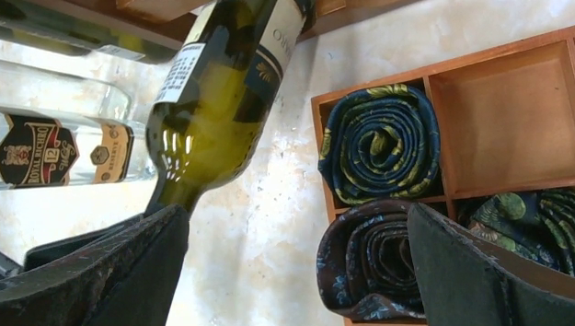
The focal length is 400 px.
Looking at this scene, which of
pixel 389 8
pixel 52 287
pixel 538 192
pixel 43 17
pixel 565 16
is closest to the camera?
pixel 52 287

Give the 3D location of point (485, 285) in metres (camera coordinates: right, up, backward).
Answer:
(0.043, -0.027, -0.085)

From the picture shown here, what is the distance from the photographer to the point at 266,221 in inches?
15.19

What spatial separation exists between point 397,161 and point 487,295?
0.203 meters

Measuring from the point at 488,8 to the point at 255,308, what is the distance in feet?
1.086

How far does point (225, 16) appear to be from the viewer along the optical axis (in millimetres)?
260

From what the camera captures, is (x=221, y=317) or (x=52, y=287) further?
(x=221, y=317)

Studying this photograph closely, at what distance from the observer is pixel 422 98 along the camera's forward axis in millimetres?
248

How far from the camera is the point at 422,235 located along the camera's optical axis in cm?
12.9

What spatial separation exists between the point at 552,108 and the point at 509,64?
0.043m

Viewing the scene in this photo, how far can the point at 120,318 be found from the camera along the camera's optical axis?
9.6 centimetres

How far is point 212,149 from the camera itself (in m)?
0.247

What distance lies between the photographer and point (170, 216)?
13.0cm

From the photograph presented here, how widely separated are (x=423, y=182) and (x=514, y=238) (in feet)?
0.200

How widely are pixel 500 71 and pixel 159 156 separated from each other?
0.784 ft

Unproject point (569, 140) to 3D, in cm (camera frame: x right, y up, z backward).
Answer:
(19.0, 1.5, -25.5)

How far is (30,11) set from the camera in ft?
1.082

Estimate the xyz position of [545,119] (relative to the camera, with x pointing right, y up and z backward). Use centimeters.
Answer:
(17.8, 3.0, -26.3)

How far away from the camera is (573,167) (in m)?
0.254

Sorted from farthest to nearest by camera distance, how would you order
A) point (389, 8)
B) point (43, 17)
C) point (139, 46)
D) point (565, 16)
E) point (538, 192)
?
point (139, 46)
point (43, 17)
point (389, 8)
point (565, 16)
point (538, 192)

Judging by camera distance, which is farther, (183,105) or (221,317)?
(221,317)

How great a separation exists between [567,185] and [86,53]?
55.0cm

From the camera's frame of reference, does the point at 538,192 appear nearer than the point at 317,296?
Yes
